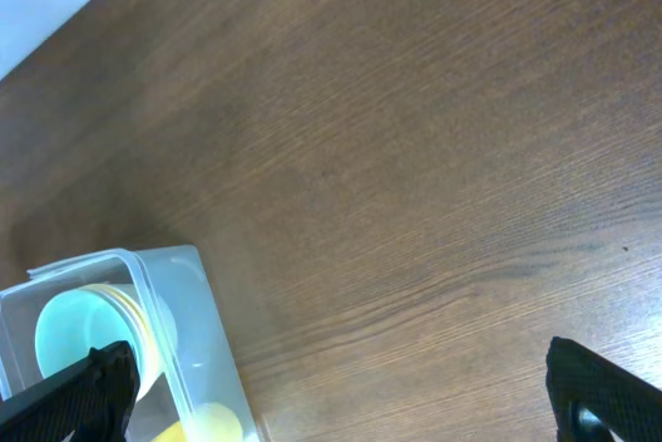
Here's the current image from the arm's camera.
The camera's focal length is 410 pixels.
Is the container at x=198, y=384 left or right of the gripper, and by how much, in centimetres? Return JSON. Count right as positive.
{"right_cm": -11}
In the end effector frame, what up/down move lines me up with the container at x=198, y=384, in centimetres? Return JSON. Positive means up.
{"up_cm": -20}
Determine if the end effector, advanced 7 centimetres along its pointing direction, would still be short of the container at x=198, y=384. Return JSON.
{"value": true}
